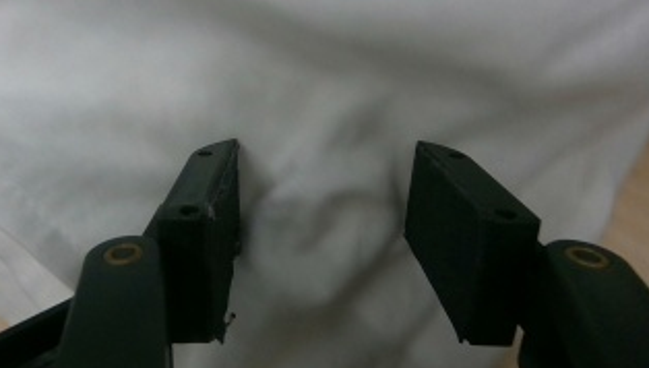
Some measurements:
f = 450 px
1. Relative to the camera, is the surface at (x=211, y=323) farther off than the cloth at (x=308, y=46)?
No
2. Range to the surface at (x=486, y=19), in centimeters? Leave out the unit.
13.4
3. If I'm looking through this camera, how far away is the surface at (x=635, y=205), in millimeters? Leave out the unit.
144
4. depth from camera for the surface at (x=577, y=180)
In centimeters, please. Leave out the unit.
12.7
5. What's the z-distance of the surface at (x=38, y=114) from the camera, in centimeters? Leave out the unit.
11.7
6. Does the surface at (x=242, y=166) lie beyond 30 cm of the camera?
No
